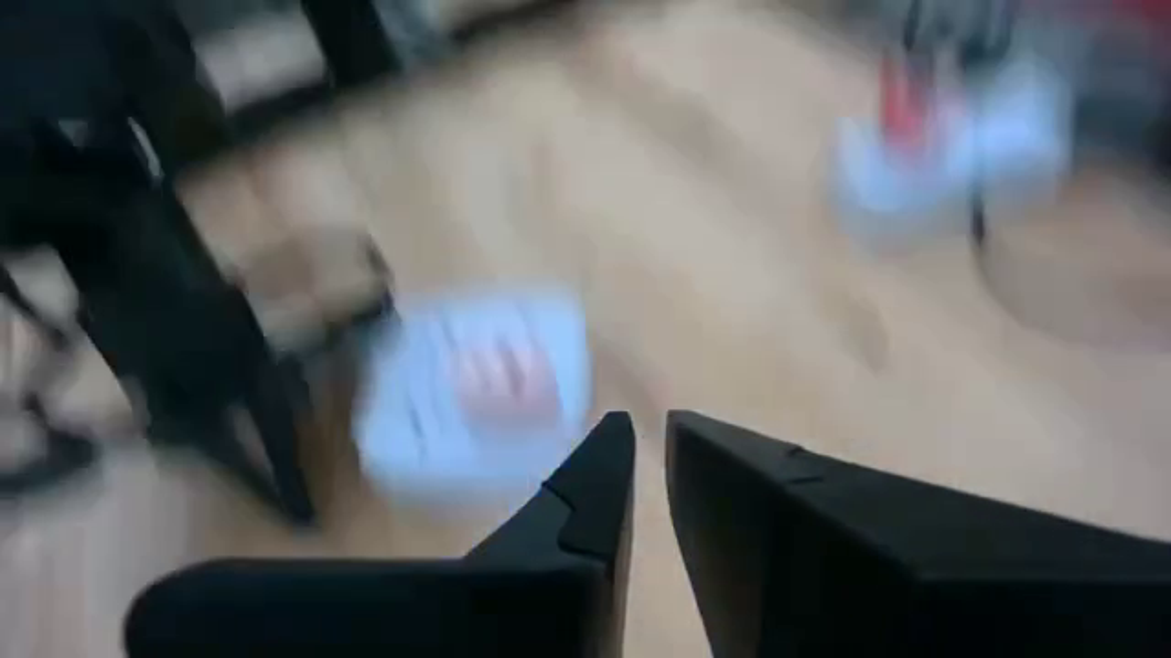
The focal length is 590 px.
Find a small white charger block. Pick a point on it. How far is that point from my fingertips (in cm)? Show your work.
Where the fingertips would meet: pixel (645, 433), depth ≈ 10.9 cm
Small white charger block: pixel (478, 401), depth ≈ 27.9 cm
Forward = object depth - fingertip depth = 27.9 - 10.9 = 17.0 cm
Right of the fingertips ≈ -6.2 cm
Down from the fingertips ≈ 1.4 cm
Total distance = sqrt(forward^2 + right^2 + down^2) = sqrt(17.0^2 + (-6.2)^2 + 1.4^2) = 18.1 cm
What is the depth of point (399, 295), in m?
0.387
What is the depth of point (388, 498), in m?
0.305
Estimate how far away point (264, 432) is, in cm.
28.1
